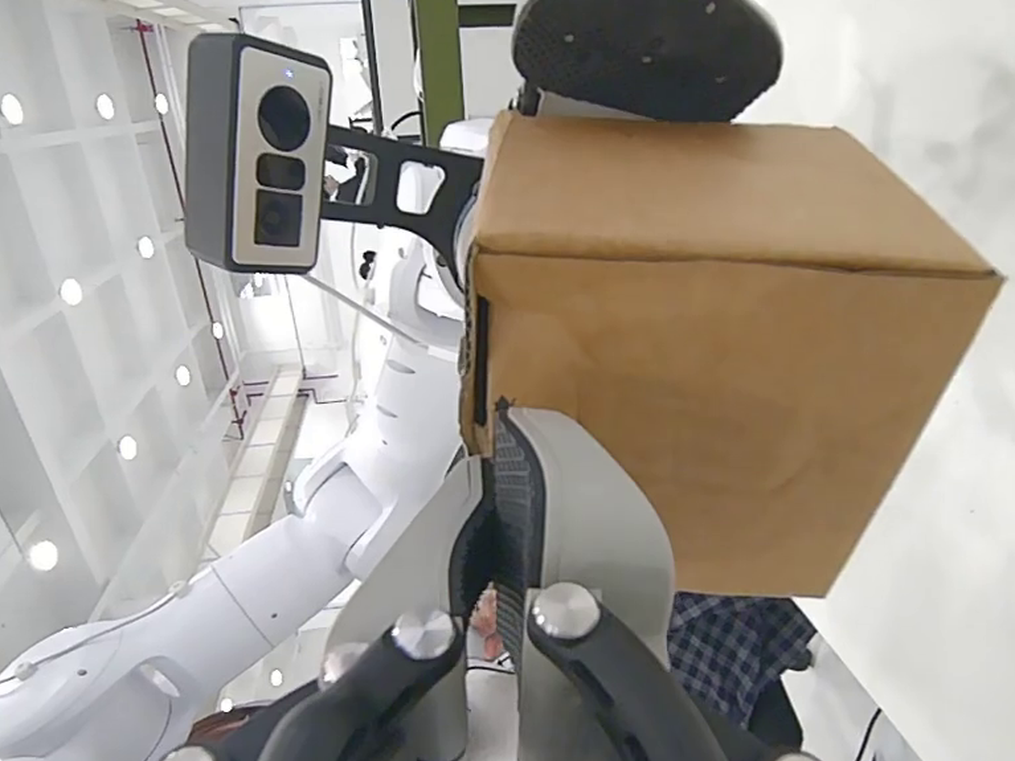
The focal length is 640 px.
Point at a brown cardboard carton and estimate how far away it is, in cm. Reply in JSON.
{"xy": [748, 309], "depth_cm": 11.3}
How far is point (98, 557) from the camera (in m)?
4.807
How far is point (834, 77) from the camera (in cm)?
29.6
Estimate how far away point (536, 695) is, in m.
0.085
